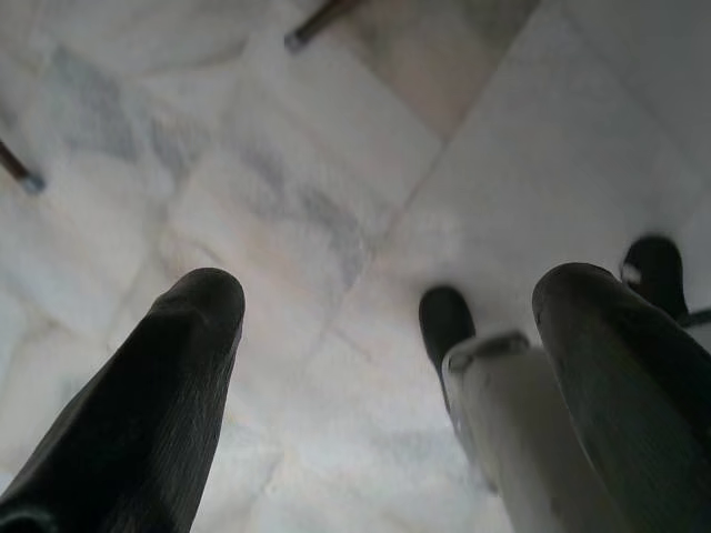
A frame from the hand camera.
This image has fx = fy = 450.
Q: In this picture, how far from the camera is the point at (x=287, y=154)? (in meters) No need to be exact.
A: 0.60
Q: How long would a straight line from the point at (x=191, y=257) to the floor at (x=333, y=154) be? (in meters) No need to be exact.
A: 0.24
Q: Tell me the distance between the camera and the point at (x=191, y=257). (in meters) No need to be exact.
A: 0.62
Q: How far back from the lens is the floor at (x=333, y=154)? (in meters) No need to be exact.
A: 0.59
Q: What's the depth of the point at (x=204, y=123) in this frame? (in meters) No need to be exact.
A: 0.60
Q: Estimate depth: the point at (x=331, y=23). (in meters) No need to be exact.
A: 0.57
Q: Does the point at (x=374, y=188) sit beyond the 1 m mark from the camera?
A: No
